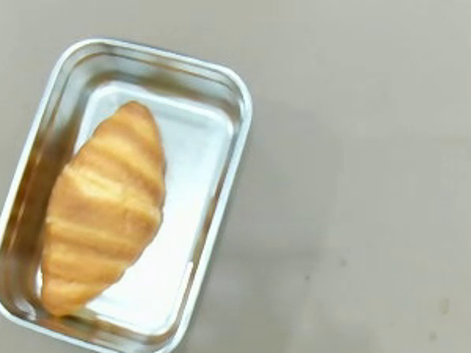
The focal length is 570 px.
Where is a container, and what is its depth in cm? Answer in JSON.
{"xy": [200, 99], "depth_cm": 38.2}
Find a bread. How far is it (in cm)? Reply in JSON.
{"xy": [109, 193], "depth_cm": 33.6}
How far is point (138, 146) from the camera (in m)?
0.35
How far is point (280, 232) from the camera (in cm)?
38.1
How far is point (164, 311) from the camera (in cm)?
38.0
